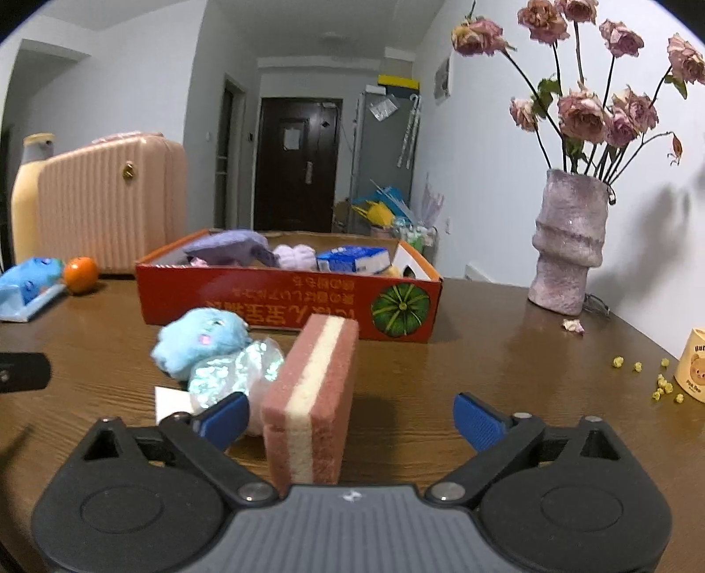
**Question:** Checking: how far is the spot at (201, 197) from my camera right now?
(A) 4.484 meters
(B) 2.826 meters
(C) 1.781 meters
**Answer:** (B) 2.826 meters

**Question:** Is the spot at (362, 121) more distant from the camera than 1 meter?
(A) Yes
(B) No
**Answer:** (A) Yes

**Question:** Find the distance between the spot at (104, 191) and the camera.
(A) 0.841 meters
(B) 0.390 meters
**Answer:** (B) 0.390 meters

**Question:** Taking 0.3 meters as the threshold, is the spot at (306, 470) beyond it from the camera?
(A) Yes
(B) No
**Answer:** (B) No

**Question:** So how far away from us is the spot at (356, 129) in this picture?
(A) 1.872 meters
(B) 3.763 meters
(C) 2.654 meters
(D) 5.335 meters
**Answer:** (C) 2.654 meters

**Question:** From where this photo was taken, how far away is the spot at (538, 175)?
(A) 0.490 meters
(B) 1.589 meters
(C) 0.882 meters
**Answer:** (C) 0.882 meters

**Question:** How far away from the viewer does the spot at (201, 351) sit?
(A) 0.144 meters
(B) 0.235 meters
**Answer:** (B) 0.235 meters

**Question:** Find the real distance, not the image one, between the spot at (356, 129) and the spot at (306, 470).
(A) 3.090 meters
(B) 5.893 meters
(C) 1.621 meters
(D) 0.850 meters
**Answer:** (A) 3.090 meters

